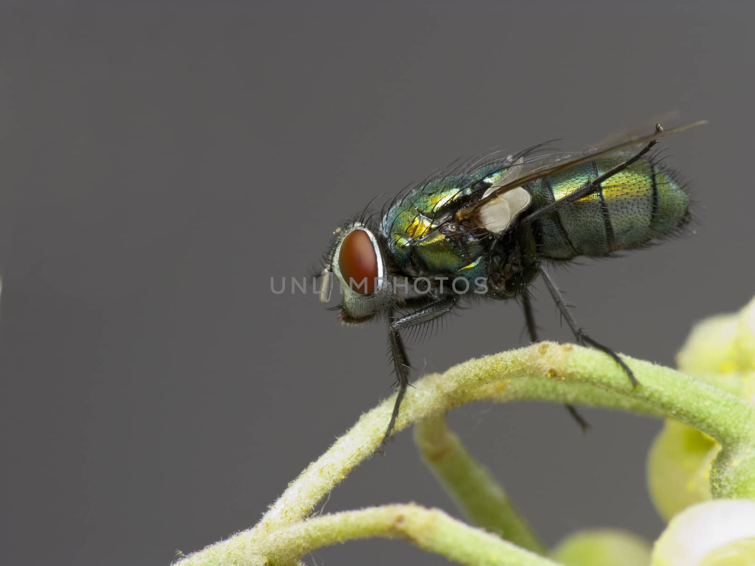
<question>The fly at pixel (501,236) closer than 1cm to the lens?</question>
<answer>no</answer>
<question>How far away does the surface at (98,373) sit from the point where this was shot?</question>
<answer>That's 3.6cm.</answer>
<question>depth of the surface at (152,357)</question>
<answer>3.8cm, roughly.</answer>
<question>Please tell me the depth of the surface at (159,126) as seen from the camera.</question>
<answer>Somewhere near 3.8cm.</answer>
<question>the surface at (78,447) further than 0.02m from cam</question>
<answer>yes</answer>
